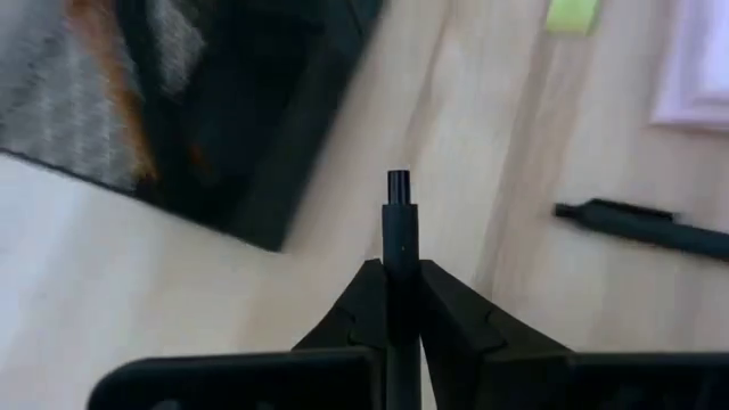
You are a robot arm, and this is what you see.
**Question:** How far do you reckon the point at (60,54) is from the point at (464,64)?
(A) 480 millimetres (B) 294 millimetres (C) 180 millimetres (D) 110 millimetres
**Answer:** B

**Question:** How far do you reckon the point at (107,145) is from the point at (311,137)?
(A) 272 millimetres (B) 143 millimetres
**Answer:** B

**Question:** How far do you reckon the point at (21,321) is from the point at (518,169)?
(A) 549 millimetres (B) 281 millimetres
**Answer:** B

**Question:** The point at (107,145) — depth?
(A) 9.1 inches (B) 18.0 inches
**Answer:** A

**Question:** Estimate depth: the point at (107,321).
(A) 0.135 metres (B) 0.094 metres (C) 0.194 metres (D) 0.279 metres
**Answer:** C

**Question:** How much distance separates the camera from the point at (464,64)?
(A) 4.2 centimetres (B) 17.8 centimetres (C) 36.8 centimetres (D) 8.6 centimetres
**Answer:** B

